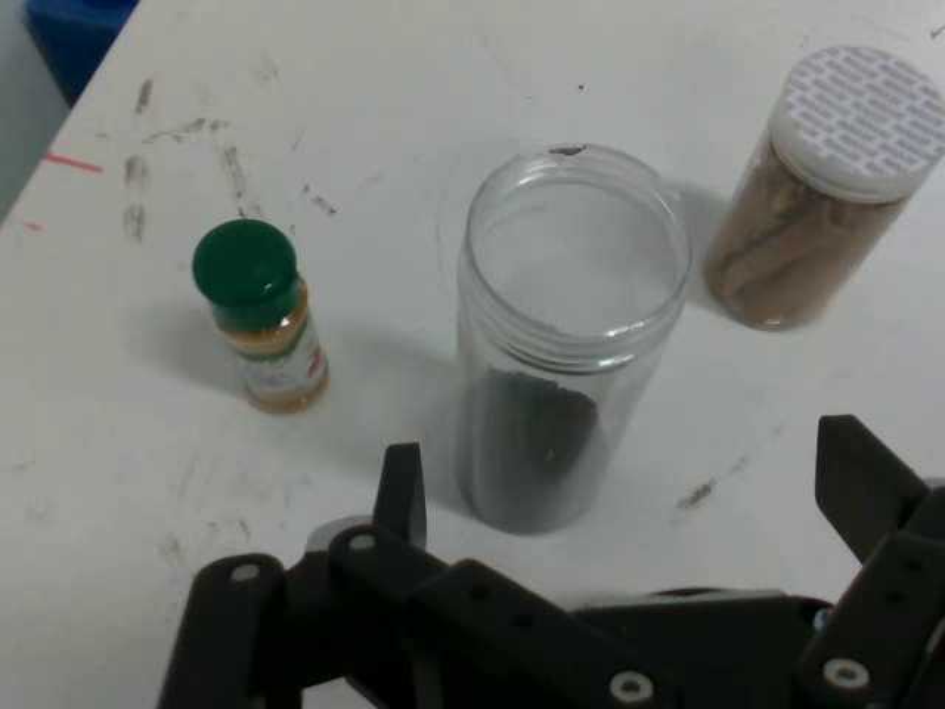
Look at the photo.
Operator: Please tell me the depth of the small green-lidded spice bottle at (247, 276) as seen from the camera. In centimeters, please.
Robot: 31.8 centimeters
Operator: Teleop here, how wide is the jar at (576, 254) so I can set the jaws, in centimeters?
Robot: 5.8 centimeters
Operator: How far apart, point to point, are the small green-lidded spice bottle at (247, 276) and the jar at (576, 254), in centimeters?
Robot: 13.5 centimeters
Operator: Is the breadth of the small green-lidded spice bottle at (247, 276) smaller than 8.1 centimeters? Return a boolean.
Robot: True
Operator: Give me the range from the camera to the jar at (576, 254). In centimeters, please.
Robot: 23.7 centimeters
